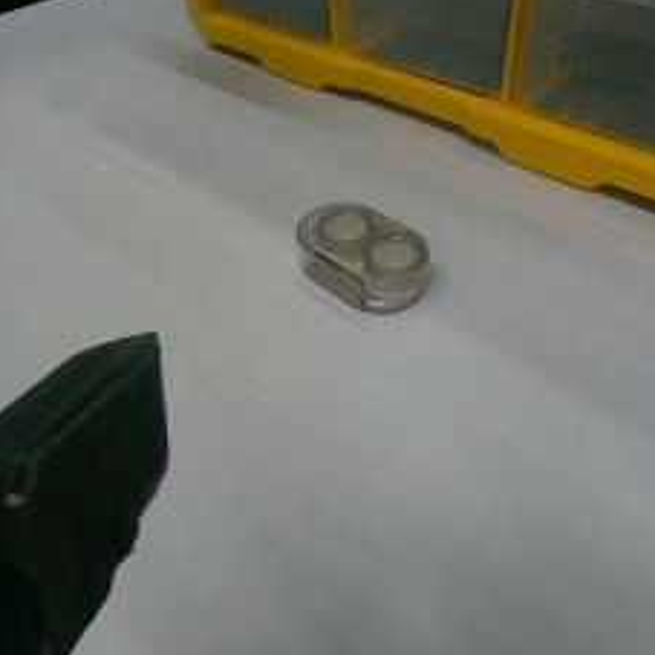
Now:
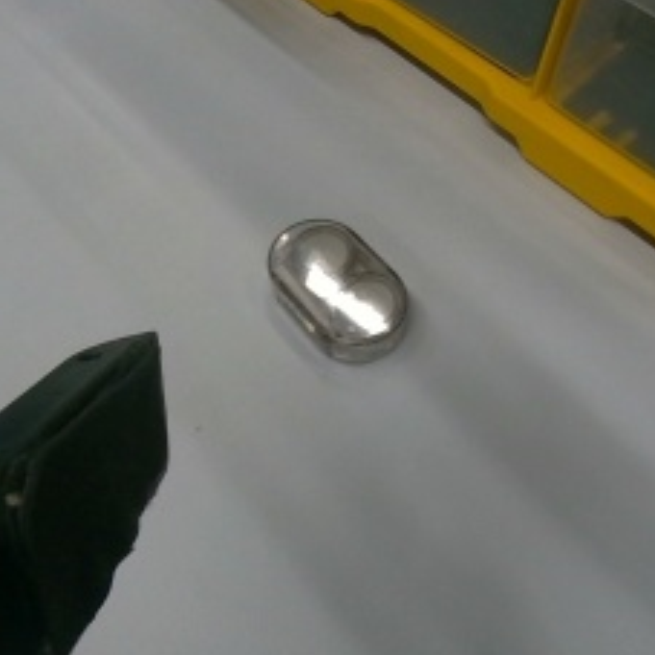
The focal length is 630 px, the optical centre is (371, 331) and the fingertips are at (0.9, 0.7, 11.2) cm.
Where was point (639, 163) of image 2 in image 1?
[606, 135]
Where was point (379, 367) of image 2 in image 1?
[409, 315]
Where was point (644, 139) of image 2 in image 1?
[606, 114]
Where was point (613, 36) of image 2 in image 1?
[558, 62]
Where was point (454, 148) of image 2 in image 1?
[444, 161]
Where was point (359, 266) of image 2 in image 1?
[380, 231]
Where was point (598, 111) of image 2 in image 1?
[562, 110]
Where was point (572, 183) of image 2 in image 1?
[552, 168]
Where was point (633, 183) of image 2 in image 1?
[604, 149]
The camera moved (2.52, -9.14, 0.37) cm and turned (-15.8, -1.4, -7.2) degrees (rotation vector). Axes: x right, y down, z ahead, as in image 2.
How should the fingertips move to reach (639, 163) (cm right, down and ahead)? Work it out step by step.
Same point in image 1: (606, 135)
Lens distortion: small
Corrected for the turn = (606, 135) rotated by (15.8, 1.4, 7.2) degrees = (694, -43)
Parallax in y = -43 - 163 = -206 px
Pixels from centre = -43 - 331 = -374 px
Depth = (focal length * move down - pixels from centre * move ahead) / parallax = (630 * (-9.14) - (-374) * 0.37) / (-206) = (-5758.2 - (-138.38)) / (-206) = -5619.82 / (-206) = 27.3 cm
Right of the camera = (x - centre x) * depth / focal length = (639 - 371) * 27.3 / 630 = 11.6 cm
Down from the camera = (y - centre y) * depth / focal length = (163 - 331) * 27.3 / 630 = -7.3 cm
From the fingertips = (right, down, depth) - fingertips = (11.6, -7.3, 27.3) - (0.9, 0.7, 11.2) = (10.7, -8.0, 16.1) cm
If I closed now, would that point be between the fingertips? no
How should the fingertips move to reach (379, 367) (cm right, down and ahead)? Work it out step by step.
Same point in image 1: (409, 315)
Lens distortion: small
Corrected for the turn = (409, 315) rotated by (15.8, 1.4, 7.2) degrees = (440, 142)
Parallax in y = 142 - 367 = -225 px
Pixels from centre = 142 - 331 = -189 px
Depth = (focal length * move down - pixels from centre * move ahead) / parallax = (630 * (-9.14) - (-189) * 0.37) / (-225) = (-5758.2 - (-69.93)) / (-225) = -5688.27 / (-225) = 25.3 cm
Right of the camera = (x - centre x) * depth / focal length = (379 - 371) * 25.3 / 630 = 0.3 cm
Down from the camera = (y - centre y) * depth / focal length = (367 - 331) * 25.3 / 630 = 1.4 cm
From the fingertips = (right, down, depth) - fingertips = (0.3, 1.4, 25.3) - (0.9, 0.7, 11.2) = (-0.6, 0.7, 14.1) cm
If I closed now, would that point be between the fingertips? no
